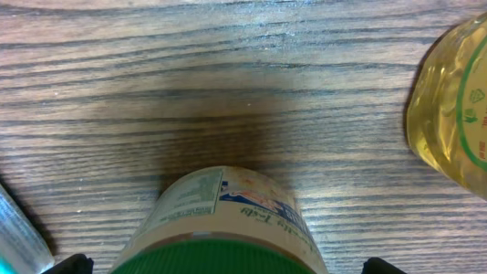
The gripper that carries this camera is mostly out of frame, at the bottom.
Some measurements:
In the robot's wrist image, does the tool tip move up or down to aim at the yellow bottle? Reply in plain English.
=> The gripper, to aim squarely at the yellow bottle, must move in the image up.
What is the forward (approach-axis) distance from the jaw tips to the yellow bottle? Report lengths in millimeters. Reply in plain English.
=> In the pointing direction, the distance still to close between the jaws and the yellow bottle is 13 mm.
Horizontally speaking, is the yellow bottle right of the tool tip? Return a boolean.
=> true
